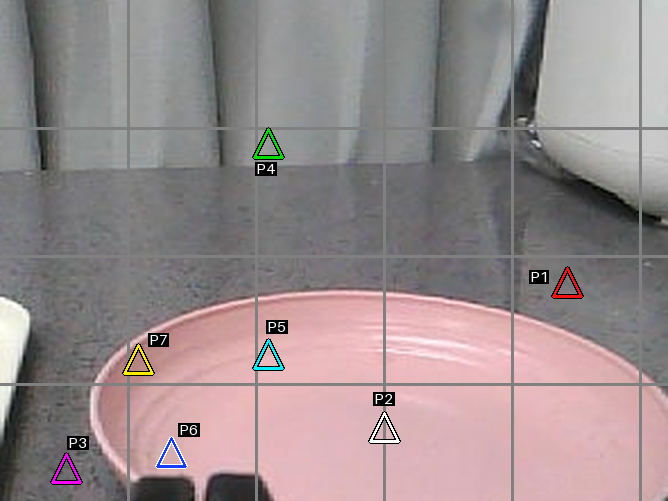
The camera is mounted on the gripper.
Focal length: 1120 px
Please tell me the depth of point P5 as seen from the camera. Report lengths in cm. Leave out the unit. 45.9
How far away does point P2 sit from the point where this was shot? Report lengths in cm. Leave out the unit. 41.5
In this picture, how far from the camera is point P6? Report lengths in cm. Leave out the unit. 38.8
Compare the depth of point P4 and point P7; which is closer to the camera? point P7
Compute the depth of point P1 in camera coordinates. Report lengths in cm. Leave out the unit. 59.3
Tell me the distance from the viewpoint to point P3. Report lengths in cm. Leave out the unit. 38.7
